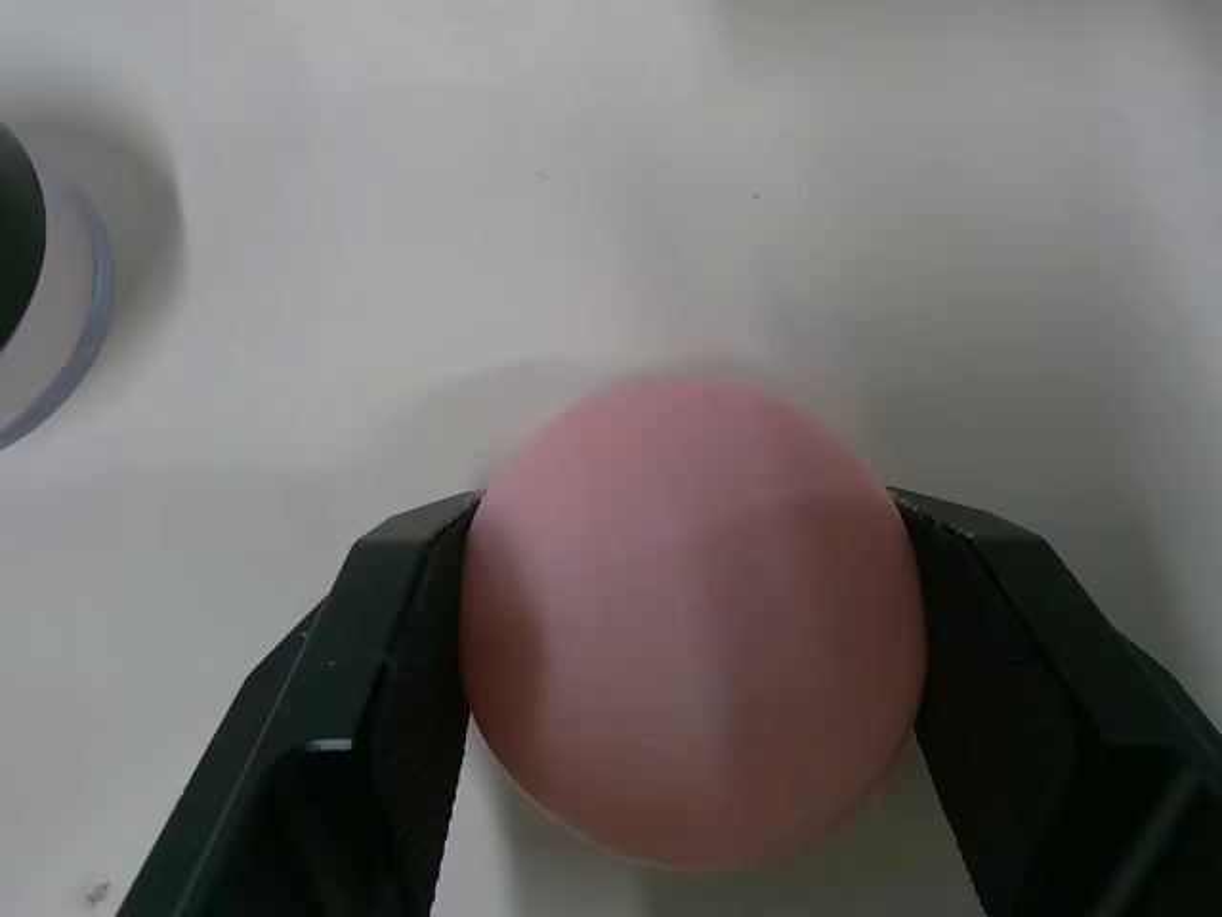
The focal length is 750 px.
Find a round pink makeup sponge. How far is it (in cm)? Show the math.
Location: (694, 631)
Edge pixels: (693, 381), (693, 868)
Apparent span = 868 - 381 = 487 px
Actual span ≈ 5.5 cm
Depth = focal length × actual span / apparent span = 750 × 5.5 / 487 = 8.5 cm
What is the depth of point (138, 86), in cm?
12.6
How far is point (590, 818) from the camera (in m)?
0.08
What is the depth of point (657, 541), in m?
0.08
